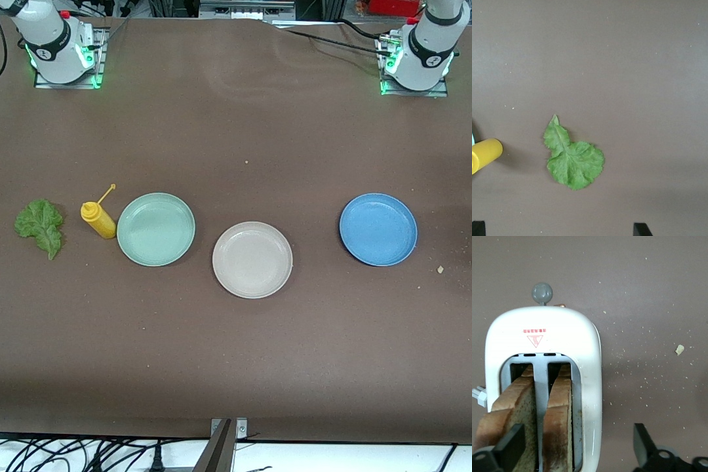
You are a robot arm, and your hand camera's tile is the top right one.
The off-center distance of the green lettuce leaf located at (x=574, y=158) from the gripper centerline is 0.006 metres right.
The off-center distance of the yellow squeeze bottle located at (x=478, y=156) from the gripper centerline is 0.160 metres left.
Along where the gripper points, the separation between its tips and the green lettuce leaf located at (x=574, y=158) is 0.388 metres.
In the pointing direction, the distance still to close between the jaws and the yellow squeeze bottle located at (x=478, y=156) is 0.278 metres.
